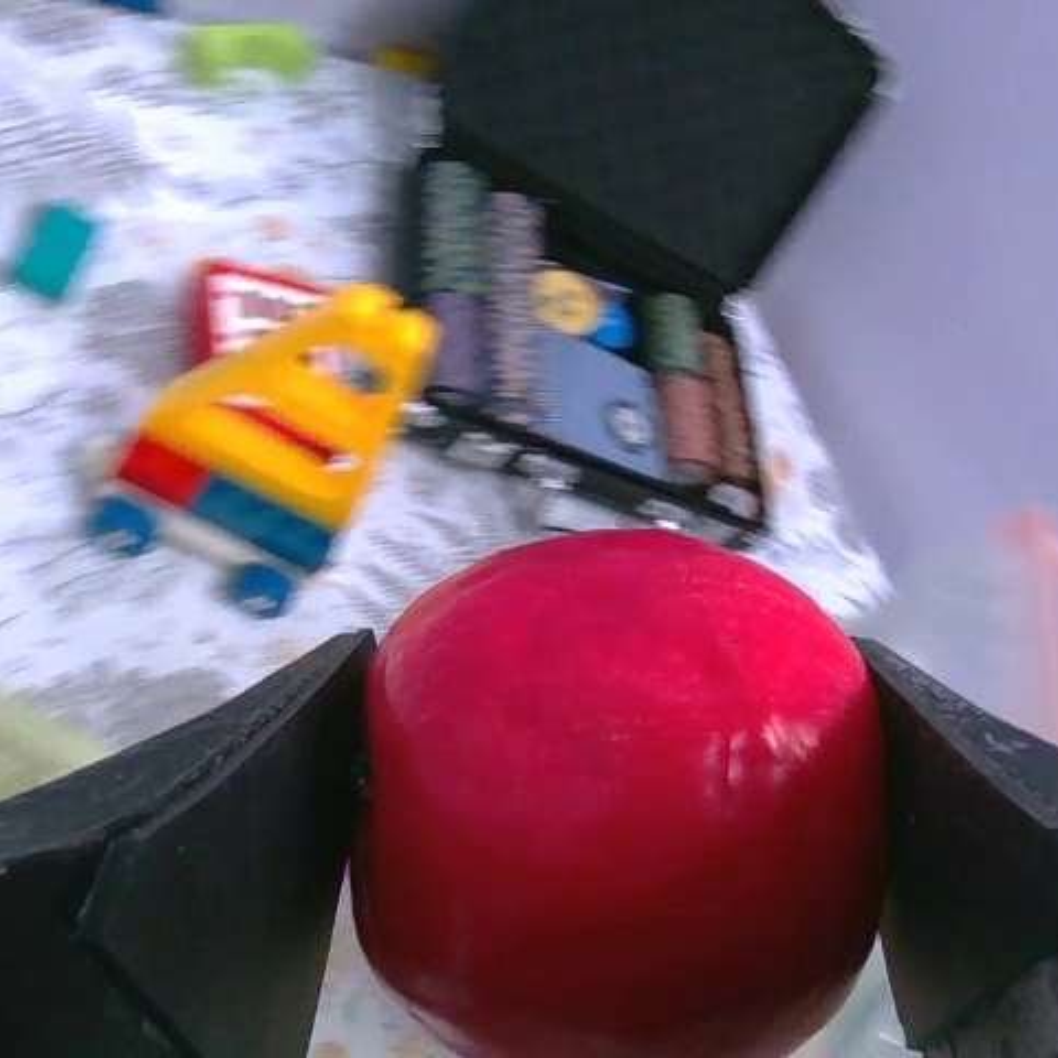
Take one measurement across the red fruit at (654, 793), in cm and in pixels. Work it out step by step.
True size ≈ 6.1 cm
Endpoints: (371, 793), (882, 793)
Apparent size = 882 − 371 = 511 px
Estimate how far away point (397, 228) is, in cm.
56.8
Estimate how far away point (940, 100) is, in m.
0.768
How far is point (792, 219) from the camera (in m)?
0.746
